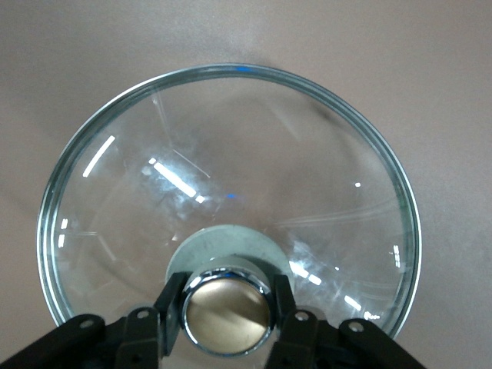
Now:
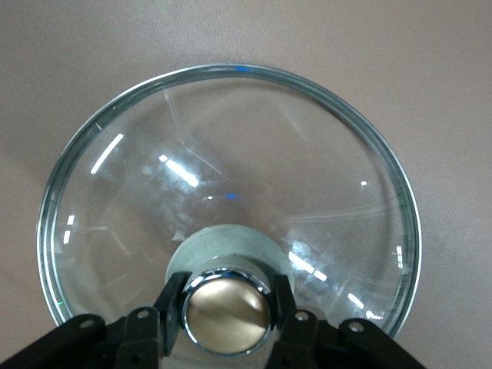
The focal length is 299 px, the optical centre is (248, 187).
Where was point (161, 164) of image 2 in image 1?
[149, 165]
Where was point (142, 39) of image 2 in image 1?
[130, 67]
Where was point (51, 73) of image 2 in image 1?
[62, 95]
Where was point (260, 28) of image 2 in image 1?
[221, 56]
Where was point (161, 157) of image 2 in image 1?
[149, 160]
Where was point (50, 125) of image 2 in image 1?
[62, 136]
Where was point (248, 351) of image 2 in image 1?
moved
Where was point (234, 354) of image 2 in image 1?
moved
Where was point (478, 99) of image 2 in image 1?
[400, 110]
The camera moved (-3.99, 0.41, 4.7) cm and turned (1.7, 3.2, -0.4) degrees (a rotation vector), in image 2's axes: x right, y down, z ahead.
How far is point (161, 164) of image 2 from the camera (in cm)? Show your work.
Same point in image 1: (149, 165)
Lens distortion: small
With the camera's turn undone = (149, 165) rotated by (-1.7, -3.2, 0.4) degrees = (130, 173)
Disparity in x = 130 − 161 = -31 px
Pixels from centre = 130 − 248 = -118 px
Depth = (focal length × move right − pixels from centre × move ahead) / disparity = (299 × (-3.99) − (-118) × 4.7) / (-31) = (-1193.01 − (-554.6)) / (-31) = -638.41 / (-31) = 20.6 cm
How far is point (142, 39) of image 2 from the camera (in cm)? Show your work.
Same point in image 1: (130, 67)
Lens distortion: small
With the camera's turn undone = (130, 67) rotated by (-1.7, -3.2, 0.4) degrees = (113, 74)
Disparity in y = 74 − 39 = 35 px
Pixels from centre = 74 − 187 = -113 px
Depth = (focal length × move down − pixels from centre × move ahead) / disparity = (299 × 0.41 − (-113) × 4.7) / 35 = (122.59 − (-531.1)) / 35 = 653.69 / 35 = 18.7 cm
